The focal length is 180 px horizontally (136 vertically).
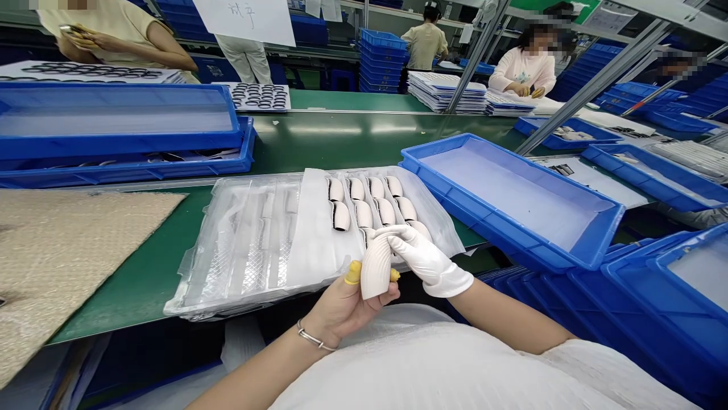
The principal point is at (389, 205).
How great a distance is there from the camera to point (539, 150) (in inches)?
42.70

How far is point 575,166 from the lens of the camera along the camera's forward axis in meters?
0.88

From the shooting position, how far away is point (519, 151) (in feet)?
2.49

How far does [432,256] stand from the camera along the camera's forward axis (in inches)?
9.65

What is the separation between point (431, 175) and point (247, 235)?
47.8 cm

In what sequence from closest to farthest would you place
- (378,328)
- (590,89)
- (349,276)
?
(349,276) → (378,328) → (590,89)

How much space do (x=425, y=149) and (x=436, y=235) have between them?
39.2 cm

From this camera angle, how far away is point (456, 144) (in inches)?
27.13

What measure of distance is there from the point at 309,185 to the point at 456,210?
40.3cm

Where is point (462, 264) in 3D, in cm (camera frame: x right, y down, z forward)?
(52.0, 56.0, 126.8)

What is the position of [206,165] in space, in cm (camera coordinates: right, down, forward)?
(-53.2, -15.0, 51.2)

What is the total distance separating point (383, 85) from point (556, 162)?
2084 millimetres

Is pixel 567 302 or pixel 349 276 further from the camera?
pixel 567 302

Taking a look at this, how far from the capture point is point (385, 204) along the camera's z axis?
0.46 m

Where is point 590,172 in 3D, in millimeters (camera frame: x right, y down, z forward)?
(975, -213, 863)

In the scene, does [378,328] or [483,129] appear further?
[483,129]

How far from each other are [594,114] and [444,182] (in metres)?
2.15

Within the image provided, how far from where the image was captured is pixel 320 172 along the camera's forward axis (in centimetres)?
47.8

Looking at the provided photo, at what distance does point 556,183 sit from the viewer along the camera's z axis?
0.58 m

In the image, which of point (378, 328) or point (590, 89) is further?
point (590, 89)

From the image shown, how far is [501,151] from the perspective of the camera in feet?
2.12

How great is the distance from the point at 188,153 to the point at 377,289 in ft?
2.81

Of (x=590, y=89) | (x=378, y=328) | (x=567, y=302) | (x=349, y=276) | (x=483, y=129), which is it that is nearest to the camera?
(x=349, y=276)
